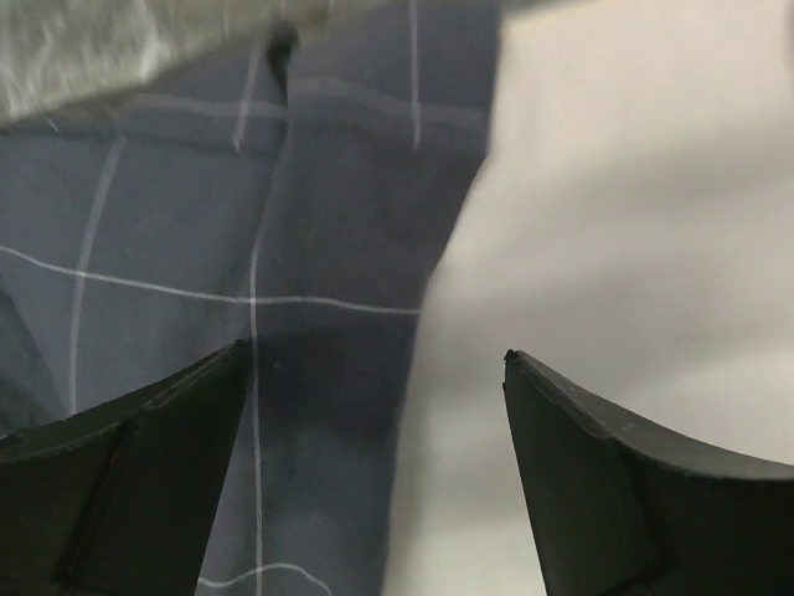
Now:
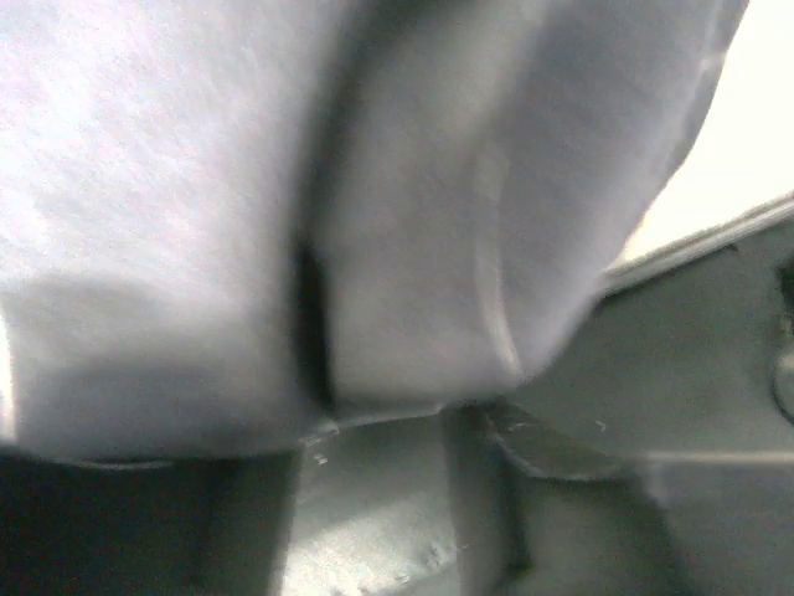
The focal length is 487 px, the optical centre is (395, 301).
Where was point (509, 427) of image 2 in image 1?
on the gripper
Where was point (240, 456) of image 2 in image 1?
on the gripper
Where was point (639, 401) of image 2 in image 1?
out of view
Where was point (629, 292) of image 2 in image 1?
out of view
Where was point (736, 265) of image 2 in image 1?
out of view
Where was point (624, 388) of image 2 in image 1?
out of view
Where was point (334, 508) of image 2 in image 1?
out of view
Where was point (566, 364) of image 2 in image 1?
out of view
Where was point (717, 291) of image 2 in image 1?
out of view
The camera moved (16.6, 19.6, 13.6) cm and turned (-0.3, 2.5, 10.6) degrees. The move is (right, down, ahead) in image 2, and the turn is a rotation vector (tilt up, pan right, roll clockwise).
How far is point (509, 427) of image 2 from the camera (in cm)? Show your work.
Match in image 1: it moves with the camera, so can't triangulate
Estimated depth ~ 8.6 cm
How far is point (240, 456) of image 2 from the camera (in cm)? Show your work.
Match in image 1: it moves with the camera, so can't triangulate
Estimated depth ~ 7.9 cm
